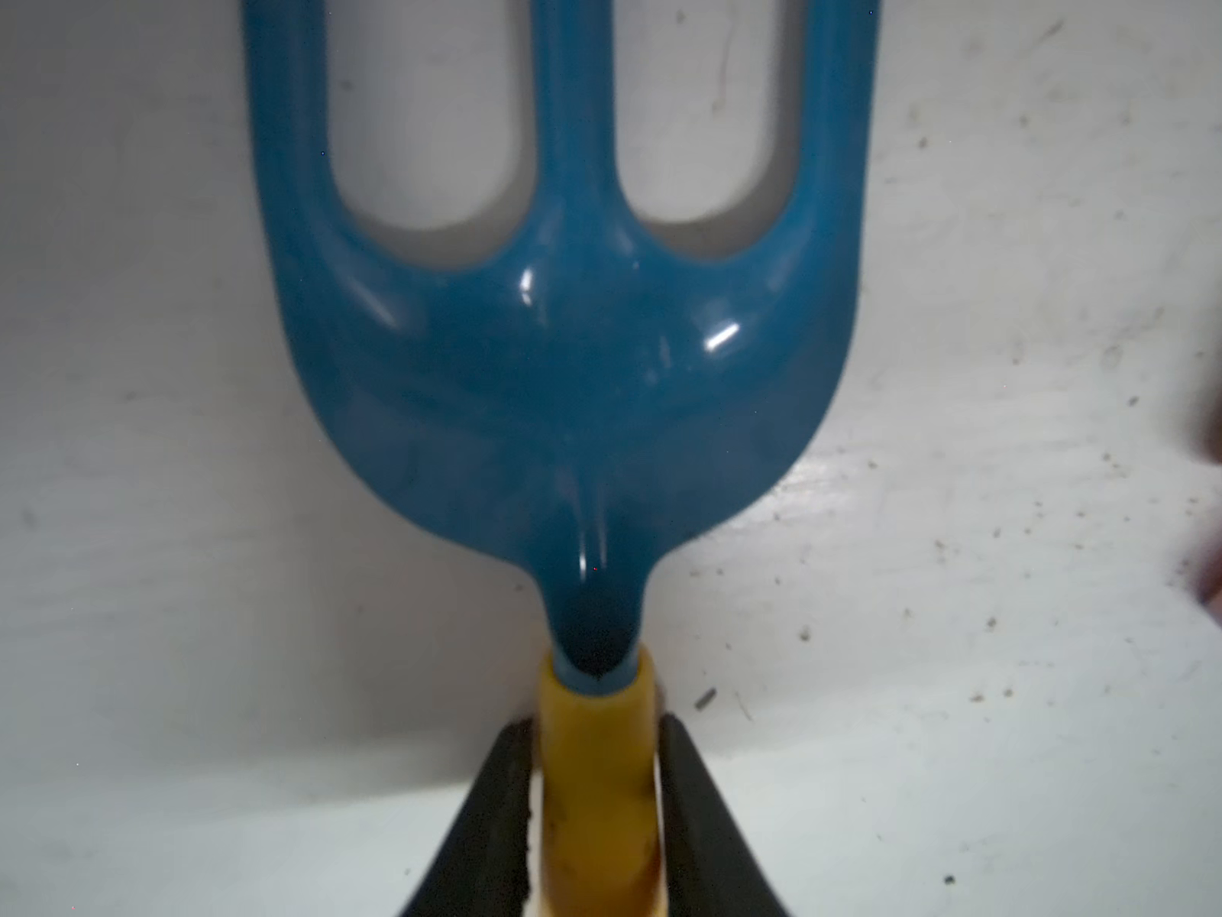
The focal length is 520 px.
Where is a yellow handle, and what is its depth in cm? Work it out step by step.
Pixel: (596, 733)
Endpoints: (543, 785), (655, 782)
Size in the image = sqrt((655 - 543)^2 + (785 - 782)^2) = 112 px
Physical size ≈ 1.7 cm
Depth = focal length * physical size / size in the image = 520 * 1.7 / 112 = 7.9 cm
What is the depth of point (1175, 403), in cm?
8.1
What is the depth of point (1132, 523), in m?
0.089
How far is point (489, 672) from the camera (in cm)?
8.8
